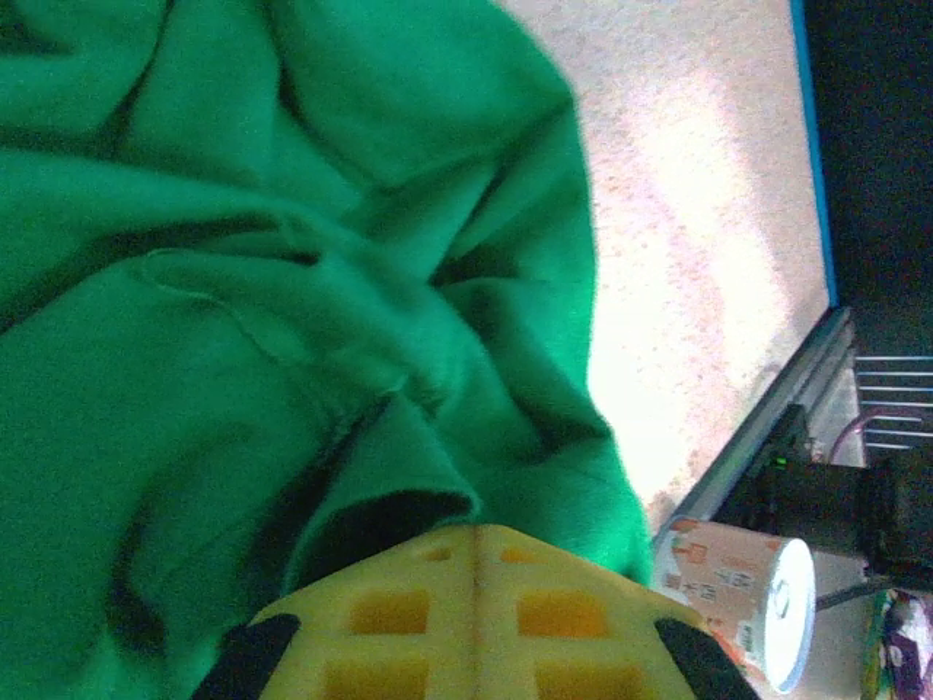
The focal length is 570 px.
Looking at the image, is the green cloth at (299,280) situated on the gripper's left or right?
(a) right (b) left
b
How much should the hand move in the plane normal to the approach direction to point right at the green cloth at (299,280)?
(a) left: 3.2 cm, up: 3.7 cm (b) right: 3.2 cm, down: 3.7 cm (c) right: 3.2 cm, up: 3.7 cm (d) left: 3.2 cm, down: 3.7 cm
a
